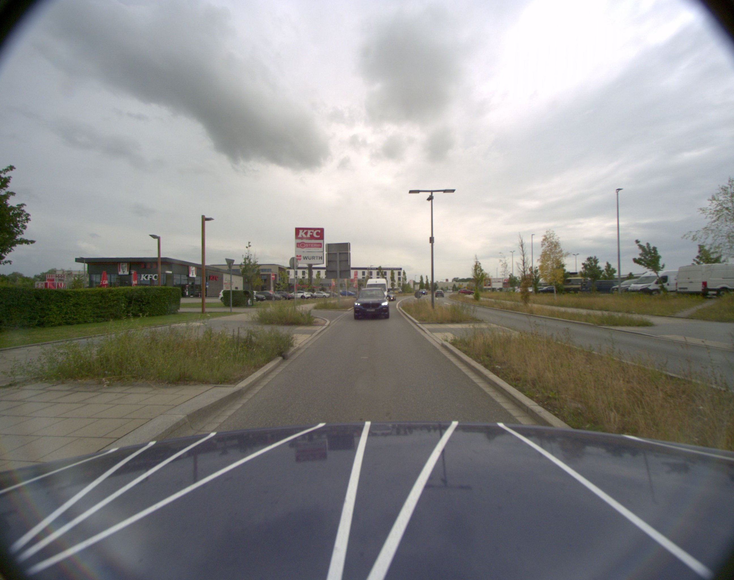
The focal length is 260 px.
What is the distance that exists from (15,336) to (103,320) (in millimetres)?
3202

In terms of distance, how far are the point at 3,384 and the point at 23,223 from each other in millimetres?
6476

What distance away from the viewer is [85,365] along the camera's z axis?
4.42 meters

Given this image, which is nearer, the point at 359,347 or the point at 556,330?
the point at 359,347

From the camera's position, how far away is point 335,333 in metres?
9.99

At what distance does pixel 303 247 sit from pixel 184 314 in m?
60.8

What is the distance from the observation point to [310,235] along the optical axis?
244 feet

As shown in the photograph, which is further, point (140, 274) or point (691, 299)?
point (140, 274)

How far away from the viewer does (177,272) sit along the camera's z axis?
143 ft

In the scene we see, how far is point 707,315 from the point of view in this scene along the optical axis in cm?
1209

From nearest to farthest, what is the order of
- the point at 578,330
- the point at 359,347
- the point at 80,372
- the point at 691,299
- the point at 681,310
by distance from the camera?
the point at 80,372 → the point at 359,347 → the point at 578,330 → the point at 681,310 → the point at 691,299

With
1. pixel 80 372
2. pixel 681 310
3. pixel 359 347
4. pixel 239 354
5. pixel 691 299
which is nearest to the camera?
pixel 80 372

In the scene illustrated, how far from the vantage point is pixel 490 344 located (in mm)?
5485

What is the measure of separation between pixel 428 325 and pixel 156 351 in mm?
8715

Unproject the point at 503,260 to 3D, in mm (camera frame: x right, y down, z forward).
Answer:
(20177, -4885, 38374)

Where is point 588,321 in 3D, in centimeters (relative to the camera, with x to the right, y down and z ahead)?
(982, 128, 1148)

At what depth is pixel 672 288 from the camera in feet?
77.0

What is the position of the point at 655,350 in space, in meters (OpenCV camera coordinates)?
(7.98, 1.59, 7.16)

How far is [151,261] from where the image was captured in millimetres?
41175

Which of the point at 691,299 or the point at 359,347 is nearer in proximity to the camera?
the point at 359,347

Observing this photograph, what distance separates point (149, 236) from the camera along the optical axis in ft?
70.4

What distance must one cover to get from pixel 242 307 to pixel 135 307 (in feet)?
29.8

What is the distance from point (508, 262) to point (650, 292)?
52.7 ft
